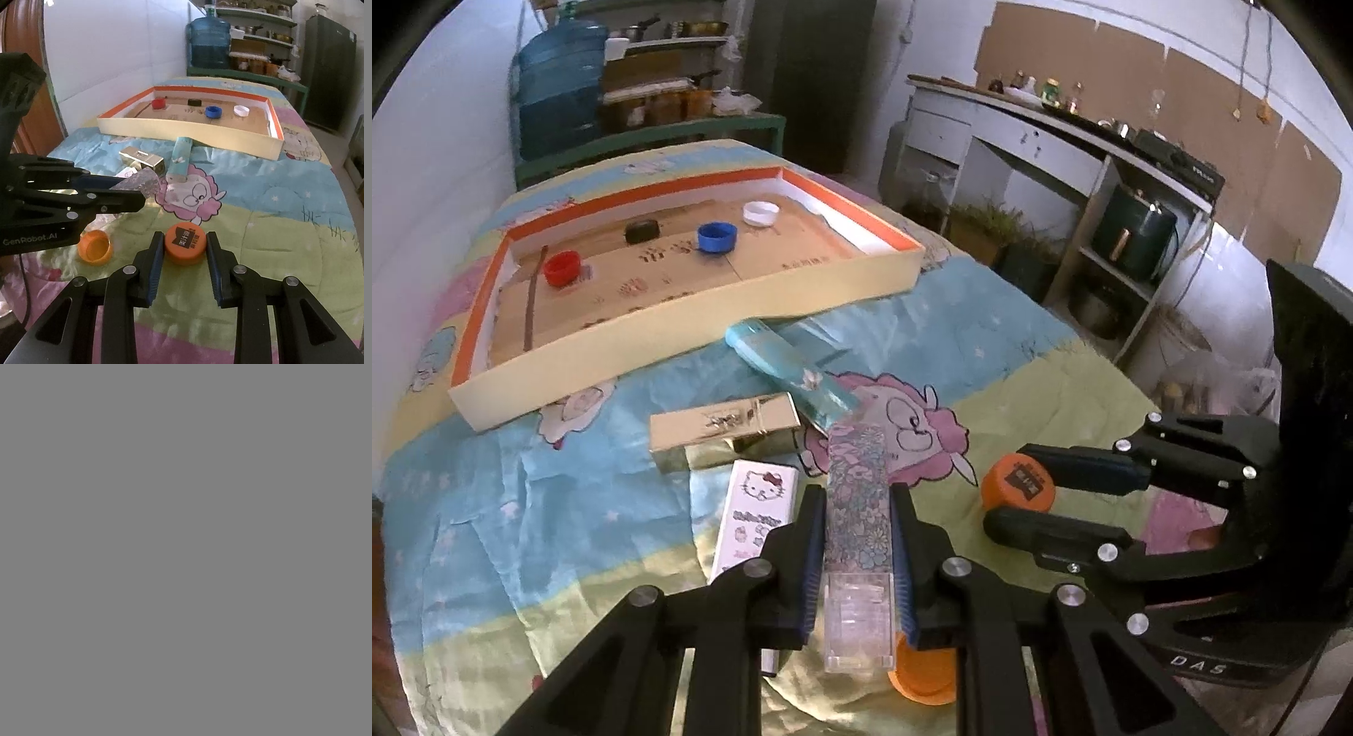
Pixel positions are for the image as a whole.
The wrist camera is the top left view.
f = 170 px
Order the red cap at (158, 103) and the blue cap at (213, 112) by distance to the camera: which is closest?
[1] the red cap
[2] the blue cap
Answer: 2
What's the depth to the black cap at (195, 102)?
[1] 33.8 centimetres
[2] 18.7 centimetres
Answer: 1
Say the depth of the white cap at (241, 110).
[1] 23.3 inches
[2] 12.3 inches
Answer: 2
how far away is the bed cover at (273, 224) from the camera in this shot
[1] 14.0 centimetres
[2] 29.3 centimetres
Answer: 1
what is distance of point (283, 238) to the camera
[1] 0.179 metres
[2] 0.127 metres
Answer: 2
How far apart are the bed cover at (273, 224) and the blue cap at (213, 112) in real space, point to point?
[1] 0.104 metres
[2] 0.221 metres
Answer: 2
